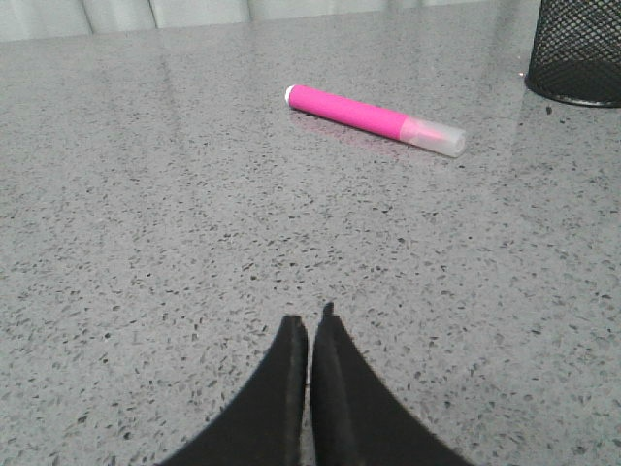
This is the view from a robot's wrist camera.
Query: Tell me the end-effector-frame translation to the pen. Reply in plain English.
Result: Relative to the jaws and in their own frame, the pen is 4.1 cm to the right, 2.4 cm up and 19.4 cm forward.
